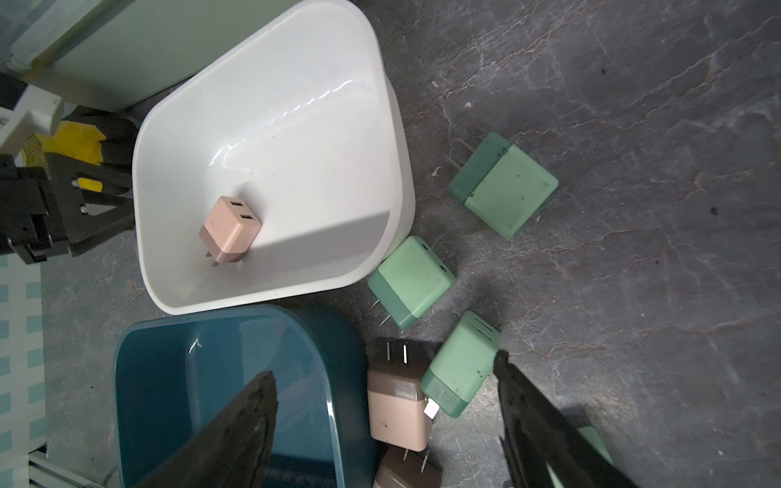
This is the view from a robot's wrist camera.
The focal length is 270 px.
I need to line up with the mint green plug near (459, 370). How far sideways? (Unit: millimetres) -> 40 millimetres right.
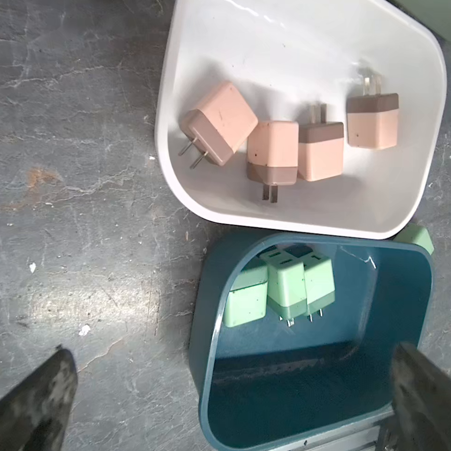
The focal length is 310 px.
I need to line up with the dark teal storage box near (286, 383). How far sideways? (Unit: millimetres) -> 58 millimetres right.
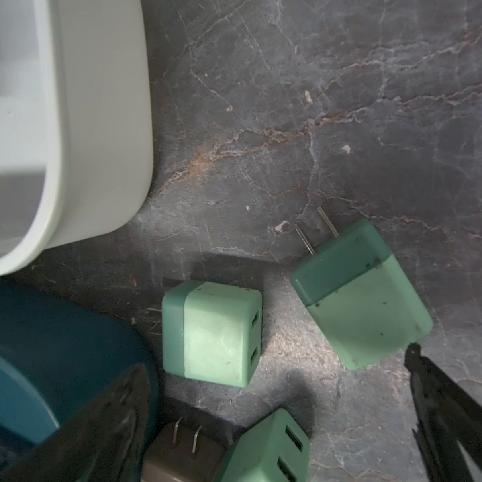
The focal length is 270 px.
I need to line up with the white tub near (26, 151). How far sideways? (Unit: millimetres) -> 168 millimetres left.
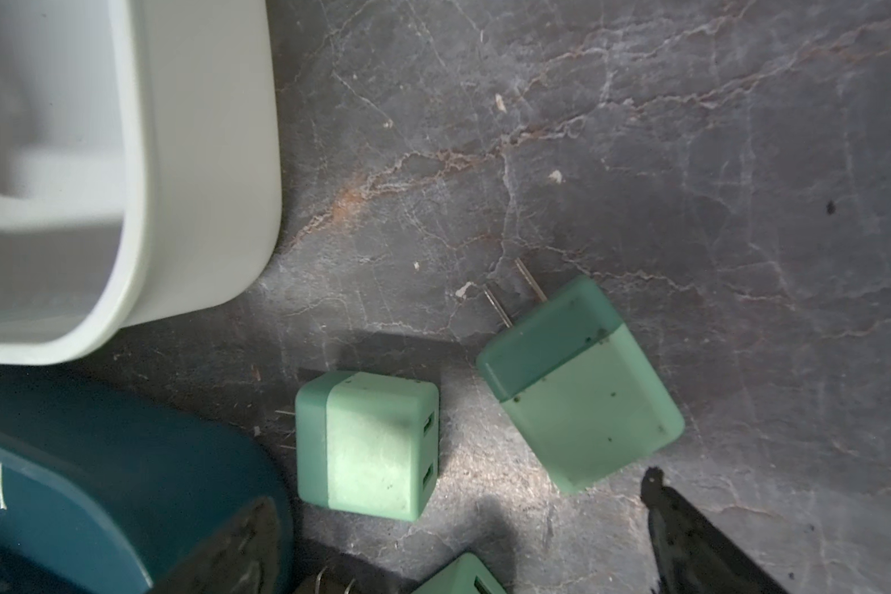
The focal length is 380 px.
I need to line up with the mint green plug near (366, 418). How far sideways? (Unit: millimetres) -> 31 millimetres left.
